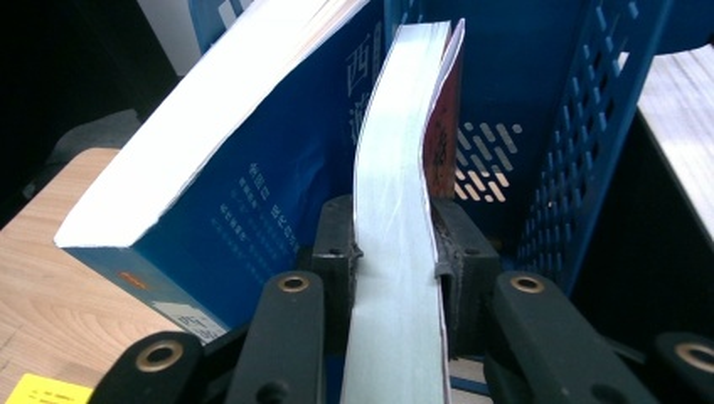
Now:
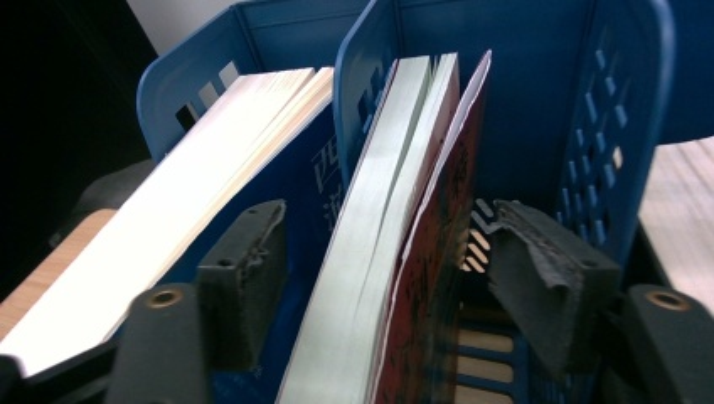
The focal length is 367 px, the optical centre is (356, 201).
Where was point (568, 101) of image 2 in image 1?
[576, 23]
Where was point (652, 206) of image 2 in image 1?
[648, 100]
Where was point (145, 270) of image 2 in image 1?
[219, 123]
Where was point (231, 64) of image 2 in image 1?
out of view
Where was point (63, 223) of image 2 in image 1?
[37, 173]
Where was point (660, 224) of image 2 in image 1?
[654, 112]
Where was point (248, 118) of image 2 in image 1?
[288, 16]
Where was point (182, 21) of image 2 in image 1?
out of view
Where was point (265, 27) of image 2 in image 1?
out of view
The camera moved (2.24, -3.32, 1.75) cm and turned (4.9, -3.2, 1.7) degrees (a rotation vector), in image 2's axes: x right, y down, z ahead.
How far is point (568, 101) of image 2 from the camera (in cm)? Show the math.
Same point in image 1: (576, 23)
Lens distortion: small
With the camera's turn undone = (576, 23) rotated by (-4.9, 3.2, -1.7) degrees = (591, 48)
Parallax in y = 48 − 101 = -53 px
Pixels from centre = 48 − 201 = -153 px
Depth = (focal length × move down − pixels from centre × move ahead) ÷ parallax = (367 × (-3.32) − (-153) × 1.75) ÷ (-53) = (-1218.44 − (-267.75)) ÷ (-53) = -950.69 ÷ (-53) = 17.9 cm
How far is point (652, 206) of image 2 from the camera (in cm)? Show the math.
Same point in image 1: (648, 100)
Lens distortion: small
With the camera's turn undone = (648, 100) rotated by (-4.9, 3.2, -1.7) degrees = (673, 120)
Parallax in y = 120 − 206 = -86 px
Pixels from centre = 120 − 201 = -81 px
Depth = (focal length × move down − pixels from centre × move ahead) ÷ parallax = (367 × (-3.32) − (-81) × 1.75) ÷ (-86) = (-1218.44 − (-141.75)) ÷ (-86) = -1076.69 ÷ (-86) = 12.5 cm
